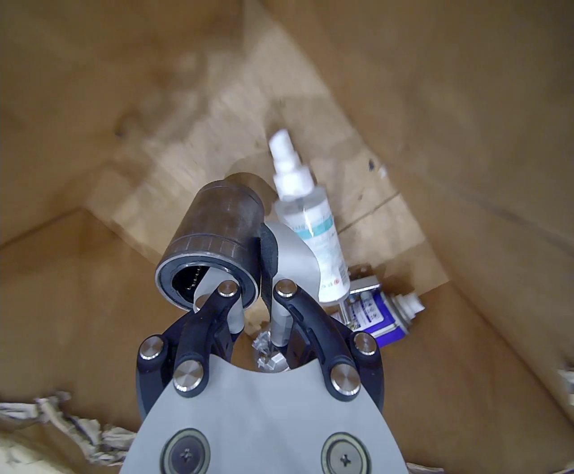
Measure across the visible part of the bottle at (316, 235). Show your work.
Physical size ≈ 13.5 cm
Opposite edges: (270, 139), (346, 296)
Apparent size = √((346 − 270)² + (296 − 139)²) = 174 px
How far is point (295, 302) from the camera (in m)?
0.07
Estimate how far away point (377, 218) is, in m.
0.18
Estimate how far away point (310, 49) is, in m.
0.12
